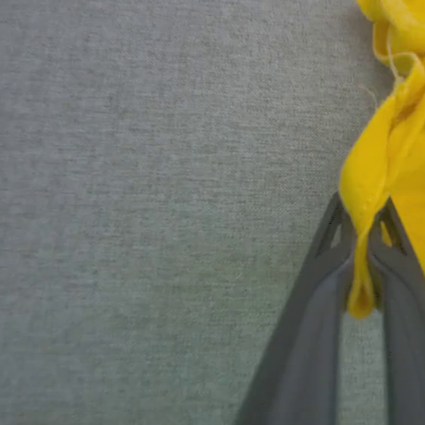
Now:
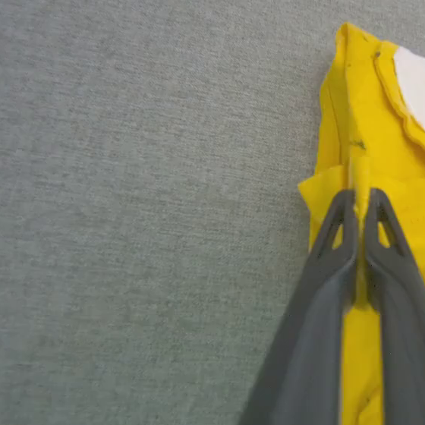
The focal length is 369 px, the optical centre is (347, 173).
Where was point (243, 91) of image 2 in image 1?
[280, 131]
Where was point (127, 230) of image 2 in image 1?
[173, 327]
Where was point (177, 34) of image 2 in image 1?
[194, 72]
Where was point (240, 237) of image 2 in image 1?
hidden
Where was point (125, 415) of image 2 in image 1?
out of view
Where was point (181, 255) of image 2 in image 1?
[237, 348]
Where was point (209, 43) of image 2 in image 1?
[232, 76]
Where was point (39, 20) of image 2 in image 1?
[38, 86]
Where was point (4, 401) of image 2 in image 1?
out of view
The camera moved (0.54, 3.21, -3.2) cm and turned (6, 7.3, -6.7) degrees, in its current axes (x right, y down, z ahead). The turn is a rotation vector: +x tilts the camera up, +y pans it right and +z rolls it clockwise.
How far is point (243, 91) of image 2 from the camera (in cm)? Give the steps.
In image 1: (280, 131)
Lens distortion: small
With the camera's turn undone = (280, 131) rotated by (-6, -7.3, 6.7) degrees = (234, 159)
Shift in y = 159 - 91 = 68 px
Pixels from centre = 159 - 173 = -14 px
Depth = (focal length * move down - pixels from centre * move ahead) / shift = (369 * 3.21 - (-14) * (-3.2)) / 68 = (1184.49 - 44.8) / 68 = 1139.69 / 68 = 16.8 cm
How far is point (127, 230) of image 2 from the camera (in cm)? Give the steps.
In image 1: (173, 327)
Lens distortion: small
With the camera's turn undone = (173, 327) rotated by (-6, -7.3, 6.7) degrees = (78, 361)
Shift in y = 361 - 230 = 131 px
Pixels from centre = 361 - 173 = 188 px
Depth = (focal length * move down - pixels from centre * move ahead) / shift = (369 * 3.21 - 188 * (-3.2)) / 131 = (1184.49 - (-601.6)) / 131 = 1786.09 / 131 = 13.6 cm
